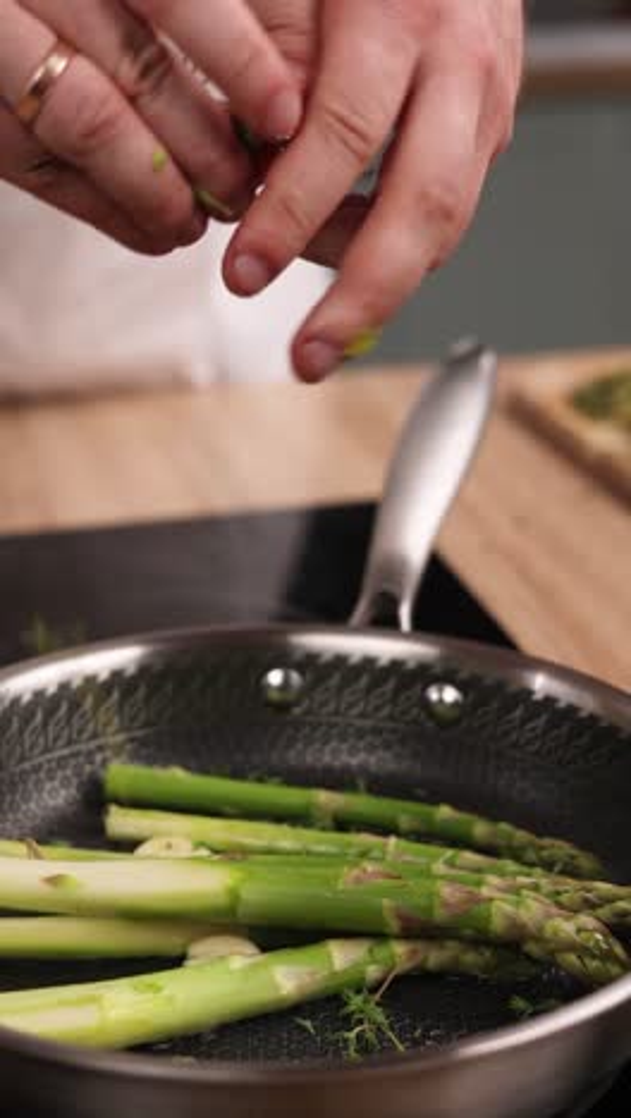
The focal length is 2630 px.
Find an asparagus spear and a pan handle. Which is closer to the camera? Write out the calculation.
Asparagus spear: pixel (340, 811), depth ≈ 73.3 cm
Pan handle: pixel (426, 483), depth ≈ 88.2 cm
Depths: 73.3 < 88.2
Closer: asparagus spear
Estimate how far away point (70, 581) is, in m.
0.936
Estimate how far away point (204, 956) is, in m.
0.662
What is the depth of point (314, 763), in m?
0.777
